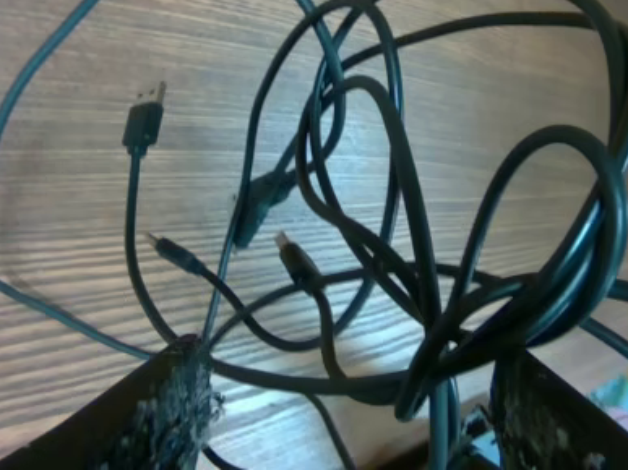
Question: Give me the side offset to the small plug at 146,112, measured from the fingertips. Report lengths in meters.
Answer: Should be 0.114m to the left.

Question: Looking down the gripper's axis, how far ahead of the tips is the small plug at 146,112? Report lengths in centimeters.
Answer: 19.9cm from the fingertips.

